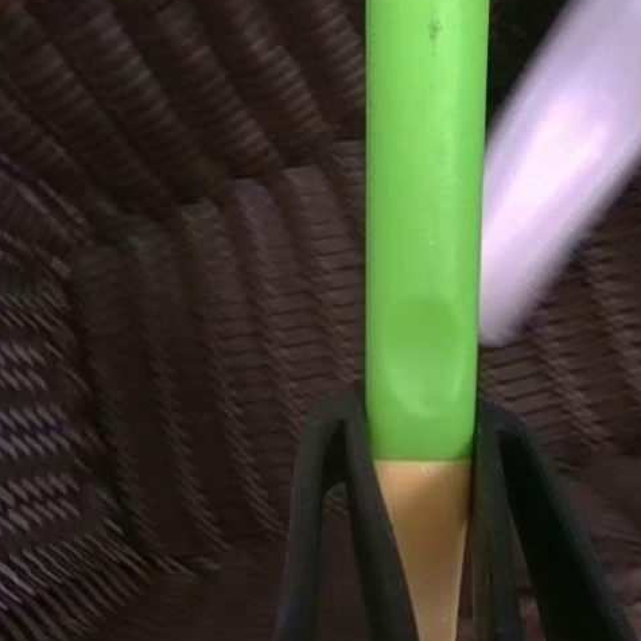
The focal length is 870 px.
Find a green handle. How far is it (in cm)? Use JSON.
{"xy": [428, 103], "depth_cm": 10.1}
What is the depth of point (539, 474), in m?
0.110
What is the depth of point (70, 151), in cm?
27.4
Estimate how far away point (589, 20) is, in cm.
21.2
